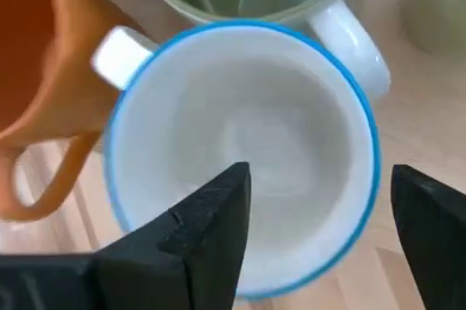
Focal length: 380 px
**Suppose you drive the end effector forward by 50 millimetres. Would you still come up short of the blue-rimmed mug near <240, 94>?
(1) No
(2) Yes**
1

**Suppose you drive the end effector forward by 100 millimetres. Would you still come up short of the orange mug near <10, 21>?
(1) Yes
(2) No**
2

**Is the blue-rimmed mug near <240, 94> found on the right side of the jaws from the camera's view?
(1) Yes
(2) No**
2

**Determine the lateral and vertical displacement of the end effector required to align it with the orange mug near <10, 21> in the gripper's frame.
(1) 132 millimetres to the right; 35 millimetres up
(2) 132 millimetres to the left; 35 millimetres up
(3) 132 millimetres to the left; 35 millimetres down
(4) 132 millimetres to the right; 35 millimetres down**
2

